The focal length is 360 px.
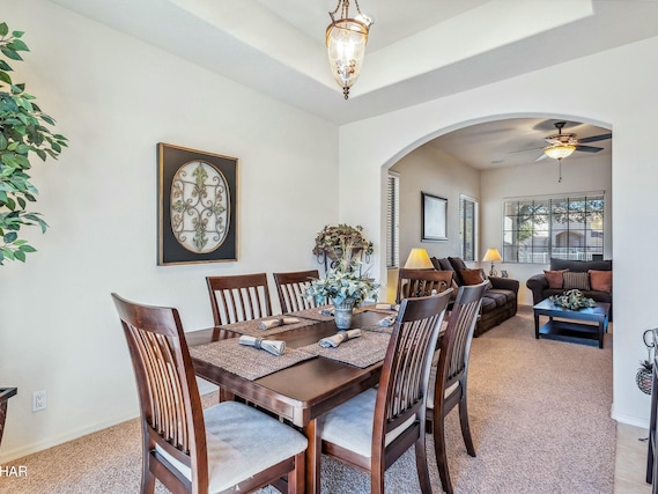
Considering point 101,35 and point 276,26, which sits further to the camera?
point 276,26

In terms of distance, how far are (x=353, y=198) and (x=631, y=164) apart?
8.07 feet

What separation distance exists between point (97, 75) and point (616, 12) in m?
3.32

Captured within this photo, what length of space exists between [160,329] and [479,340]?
14.4ft

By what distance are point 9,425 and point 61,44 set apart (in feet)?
7.49

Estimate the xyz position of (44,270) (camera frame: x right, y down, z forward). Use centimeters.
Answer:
(-172, 14, 213)

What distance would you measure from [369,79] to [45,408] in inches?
139

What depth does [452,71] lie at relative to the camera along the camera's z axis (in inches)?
119

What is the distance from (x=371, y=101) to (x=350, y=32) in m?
1.73

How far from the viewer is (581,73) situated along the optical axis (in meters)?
2.88

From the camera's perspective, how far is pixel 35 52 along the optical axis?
6.81ft

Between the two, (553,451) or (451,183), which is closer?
(553,451)

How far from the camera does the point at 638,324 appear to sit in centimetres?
267

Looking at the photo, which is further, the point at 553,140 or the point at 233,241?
the point at 553,140

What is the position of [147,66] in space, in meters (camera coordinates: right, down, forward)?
(-1.32, -1.31, 2.60)

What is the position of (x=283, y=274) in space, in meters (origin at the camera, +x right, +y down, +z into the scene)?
(-0.35, 0.21, 2.75)

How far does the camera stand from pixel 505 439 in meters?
2.39

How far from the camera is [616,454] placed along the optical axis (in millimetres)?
2258

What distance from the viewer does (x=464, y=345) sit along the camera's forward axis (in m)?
2.14

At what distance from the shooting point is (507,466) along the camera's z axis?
2088 mm

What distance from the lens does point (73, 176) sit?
2238mm

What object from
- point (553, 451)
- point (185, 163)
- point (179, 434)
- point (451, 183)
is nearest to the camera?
point (179, 434)

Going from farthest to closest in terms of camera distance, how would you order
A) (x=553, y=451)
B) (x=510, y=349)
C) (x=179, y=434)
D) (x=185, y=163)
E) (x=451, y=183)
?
(x=451, y=183), (x=510, y=349), (x=185, y=163), (x=553, y=451), (x=179, y=434)
